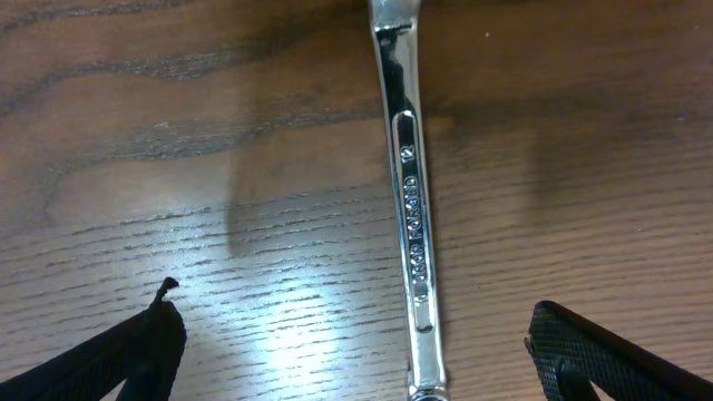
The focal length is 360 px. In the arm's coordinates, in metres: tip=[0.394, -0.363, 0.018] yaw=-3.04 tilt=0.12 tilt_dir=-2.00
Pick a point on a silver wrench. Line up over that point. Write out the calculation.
Silver wrench: pixel (407, 173)
Going straight down, the gripper lands at: (348, 279)
Error right in the picture: about 0.017 m
Error up in the picture: about 0.037 m
Picture right, in the arm's axes = (cos(yaw), sin(yaw)) = (cos(-3.04), sin(-3.04)) = (-0.995, -0.101)
Picture up, in the arm's axes = (-sin(yaw), cos(yaw)) = (0.101, -0.995)
Move = error right * picture right + error up * picture up = 0.017 * (-0.995, -0.101) + 0.037 * (0.101, -0.995) = (-0.013, -0.039) m
New position = tip + move = (0.394, -0.363) + (-0.013, -0.039) = (0.381, -0.402) m
Length of the move = sqrt((-0.013)^2 + (-0.039)^2) = 0.041 m
Already lined up (within 0.02 m)? 0.041 >= 0.02, so no
